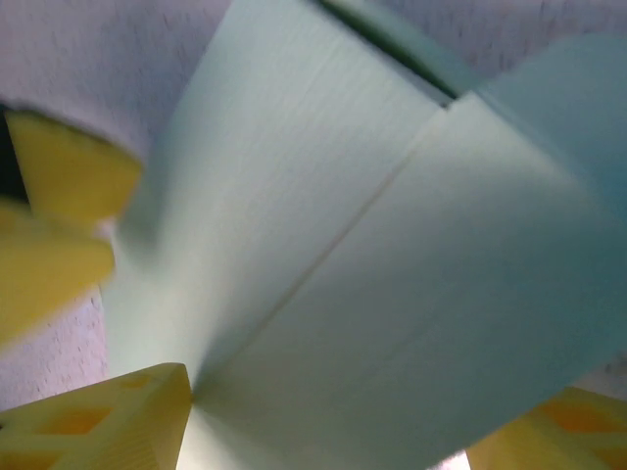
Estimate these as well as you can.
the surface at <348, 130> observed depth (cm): 9.0
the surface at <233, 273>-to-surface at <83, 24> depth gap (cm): 19.1
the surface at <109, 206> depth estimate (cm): 17.3
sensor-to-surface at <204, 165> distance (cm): 12.6
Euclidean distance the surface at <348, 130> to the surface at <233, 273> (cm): 5.1
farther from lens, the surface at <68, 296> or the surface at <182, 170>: surface at <182, 170>
